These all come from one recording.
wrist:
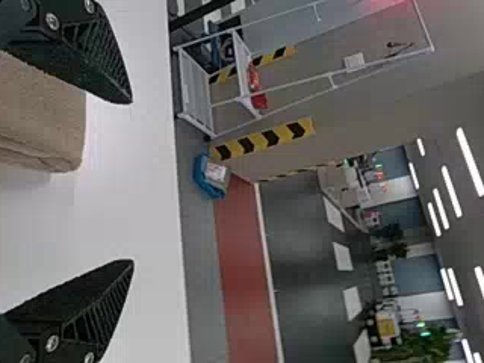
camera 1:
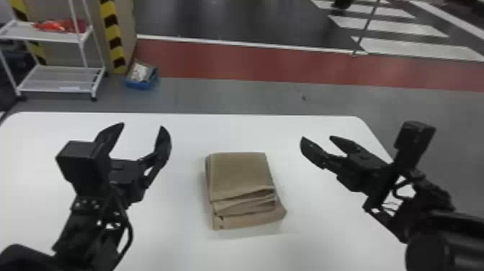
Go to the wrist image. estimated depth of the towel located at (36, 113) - 1.0ft
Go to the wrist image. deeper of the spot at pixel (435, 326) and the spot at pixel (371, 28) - the spot at pixel (435, 326)
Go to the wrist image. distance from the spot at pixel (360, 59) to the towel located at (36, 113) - 7.2ft
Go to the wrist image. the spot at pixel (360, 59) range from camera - 7.0ft
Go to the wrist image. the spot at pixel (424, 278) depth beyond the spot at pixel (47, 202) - 43.0ft
